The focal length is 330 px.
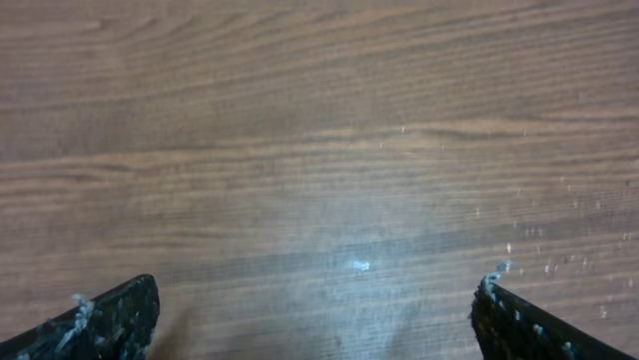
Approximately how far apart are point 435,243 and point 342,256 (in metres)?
0.05

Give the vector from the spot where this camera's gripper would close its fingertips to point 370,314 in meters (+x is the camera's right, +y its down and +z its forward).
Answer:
(0.024, 0.027, 0.053)

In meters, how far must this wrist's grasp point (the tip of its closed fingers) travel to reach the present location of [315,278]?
0.06

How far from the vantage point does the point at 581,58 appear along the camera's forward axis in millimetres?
242

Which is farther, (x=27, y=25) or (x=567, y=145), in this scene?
(x=27, y=25)

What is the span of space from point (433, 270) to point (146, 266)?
13.9 centimetres

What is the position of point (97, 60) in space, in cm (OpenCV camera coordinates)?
(-15.3, -8.3, 22.1)

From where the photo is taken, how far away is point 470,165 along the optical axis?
0.625 feet

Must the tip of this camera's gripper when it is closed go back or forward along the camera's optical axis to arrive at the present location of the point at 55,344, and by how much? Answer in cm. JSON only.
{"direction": "back", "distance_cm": 3.6}

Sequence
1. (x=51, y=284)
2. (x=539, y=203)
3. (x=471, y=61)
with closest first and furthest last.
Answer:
1. (x=51, y=284)
2. (x=539, y=203)
3. (x=471, y=61)

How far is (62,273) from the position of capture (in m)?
0.15

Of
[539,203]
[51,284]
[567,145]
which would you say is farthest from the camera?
[567,145]

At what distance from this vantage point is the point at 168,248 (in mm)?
159

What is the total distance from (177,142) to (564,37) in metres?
0.30

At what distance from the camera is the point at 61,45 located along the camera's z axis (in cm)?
22.6

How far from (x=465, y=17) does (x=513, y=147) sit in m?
0.13

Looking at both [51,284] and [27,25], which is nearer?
[51,284]

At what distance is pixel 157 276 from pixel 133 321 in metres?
0.08

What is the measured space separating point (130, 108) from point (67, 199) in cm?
6.5

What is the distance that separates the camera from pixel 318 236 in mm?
165

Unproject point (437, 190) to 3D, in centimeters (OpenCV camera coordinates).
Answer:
(6.6, 0.5, 18.1)

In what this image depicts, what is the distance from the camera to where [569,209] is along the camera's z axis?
17.9cm

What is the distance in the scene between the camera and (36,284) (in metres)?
0.15

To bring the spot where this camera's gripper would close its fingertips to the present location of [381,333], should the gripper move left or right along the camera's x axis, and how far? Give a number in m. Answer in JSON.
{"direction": "right", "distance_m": 0.029}

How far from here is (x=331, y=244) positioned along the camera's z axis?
0.537ft

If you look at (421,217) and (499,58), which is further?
(499,58)

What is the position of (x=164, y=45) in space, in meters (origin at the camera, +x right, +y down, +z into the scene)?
(-0.111, -0.097, 0.230)
